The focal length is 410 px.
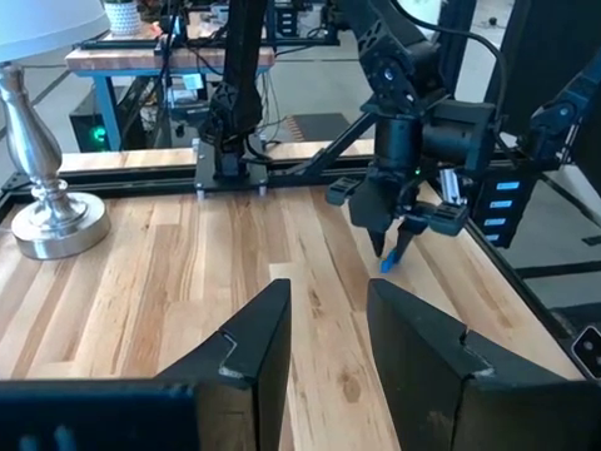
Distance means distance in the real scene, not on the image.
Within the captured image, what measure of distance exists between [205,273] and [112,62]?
1315 millimetres

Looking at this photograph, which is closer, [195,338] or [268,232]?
[195,338]

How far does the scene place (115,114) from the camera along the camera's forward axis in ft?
5.47

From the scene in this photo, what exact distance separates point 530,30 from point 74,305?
3.07 meters

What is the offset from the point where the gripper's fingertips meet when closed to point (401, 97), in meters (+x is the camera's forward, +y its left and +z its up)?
(0.346, -0.103, 0.164)

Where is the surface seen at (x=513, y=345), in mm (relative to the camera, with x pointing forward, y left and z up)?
(461, -244, -137)

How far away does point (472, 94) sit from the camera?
11.253ft

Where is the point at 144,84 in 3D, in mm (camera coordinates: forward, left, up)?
(2294, 885, 800)

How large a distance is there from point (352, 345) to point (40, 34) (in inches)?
17.71

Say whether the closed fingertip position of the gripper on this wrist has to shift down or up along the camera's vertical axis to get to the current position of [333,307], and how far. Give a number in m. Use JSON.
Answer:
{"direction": "down", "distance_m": 0.082}

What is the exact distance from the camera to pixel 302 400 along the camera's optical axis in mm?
403

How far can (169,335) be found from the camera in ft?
1.52

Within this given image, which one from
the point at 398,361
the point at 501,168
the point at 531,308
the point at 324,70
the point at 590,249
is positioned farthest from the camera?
the point at 324,70

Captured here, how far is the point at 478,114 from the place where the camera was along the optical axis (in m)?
0.43

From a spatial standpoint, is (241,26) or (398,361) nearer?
(398,361)

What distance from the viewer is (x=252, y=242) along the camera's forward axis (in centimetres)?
60.5

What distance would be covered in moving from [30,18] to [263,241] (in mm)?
375

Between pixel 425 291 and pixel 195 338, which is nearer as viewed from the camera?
pixel 195 338

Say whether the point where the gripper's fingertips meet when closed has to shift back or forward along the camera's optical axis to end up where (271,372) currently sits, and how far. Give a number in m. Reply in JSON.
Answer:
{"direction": "back", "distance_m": 0.041}

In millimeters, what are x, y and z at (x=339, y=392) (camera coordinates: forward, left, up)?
(411, -40, -170)

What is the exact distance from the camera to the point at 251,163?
2.415 feet

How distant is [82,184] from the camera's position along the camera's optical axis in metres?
0.71

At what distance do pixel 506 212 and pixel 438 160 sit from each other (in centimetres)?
43.5

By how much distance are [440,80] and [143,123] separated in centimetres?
223.2

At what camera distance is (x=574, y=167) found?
264.6 centimetres

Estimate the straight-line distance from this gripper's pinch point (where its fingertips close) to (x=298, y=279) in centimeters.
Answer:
43.7

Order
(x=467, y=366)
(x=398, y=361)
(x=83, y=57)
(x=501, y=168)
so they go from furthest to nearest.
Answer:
(x=83, y=57) > (x=501, y=168) > (x=398, y=361) > (x=467, y=366)
